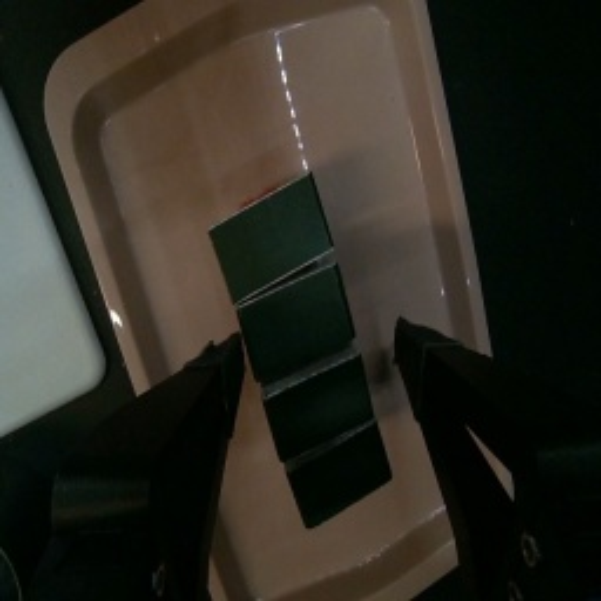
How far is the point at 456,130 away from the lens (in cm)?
16.5

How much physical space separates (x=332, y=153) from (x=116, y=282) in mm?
98

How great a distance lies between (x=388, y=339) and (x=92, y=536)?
0.133 m

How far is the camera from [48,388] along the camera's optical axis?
0.153m

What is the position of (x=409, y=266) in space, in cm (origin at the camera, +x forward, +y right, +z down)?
(17.0, 5.0, -1.2)

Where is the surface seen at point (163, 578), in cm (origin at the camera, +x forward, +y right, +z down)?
(7.5, -2.9, 4.3)

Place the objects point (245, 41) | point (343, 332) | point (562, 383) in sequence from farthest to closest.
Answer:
1. point (562, 383)
2. point (245, 41)
3. point (343, 332)

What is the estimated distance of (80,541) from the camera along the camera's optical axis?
0.229 ft

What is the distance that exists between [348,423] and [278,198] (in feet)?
0.202

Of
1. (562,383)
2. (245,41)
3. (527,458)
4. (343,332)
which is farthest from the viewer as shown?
(562,383)

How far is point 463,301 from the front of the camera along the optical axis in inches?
6.59

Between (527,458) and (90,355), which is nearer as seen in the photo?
(527,458)

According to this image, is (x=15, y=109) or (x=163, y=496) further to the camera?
(x=15, y=109)

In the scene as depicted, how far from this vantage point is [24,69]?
138 mm

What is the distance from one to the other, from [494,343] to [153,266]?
6.43 inches

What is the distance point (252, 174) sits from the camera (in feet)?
0.509

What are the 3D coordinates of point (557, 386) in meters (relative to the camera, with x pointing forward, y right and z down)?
(0.191, 0.134, 0.033)

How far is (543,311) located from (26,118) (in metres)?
0.239

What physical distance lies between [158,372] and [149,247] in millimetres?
40

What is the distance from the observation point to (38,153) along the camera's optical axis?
0.468ft

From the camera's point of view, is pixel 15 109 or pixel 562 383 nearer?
pixel 15 109

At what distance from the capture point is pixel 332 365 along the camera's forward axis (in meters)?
0.123

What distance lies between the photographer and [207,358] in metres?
0.117
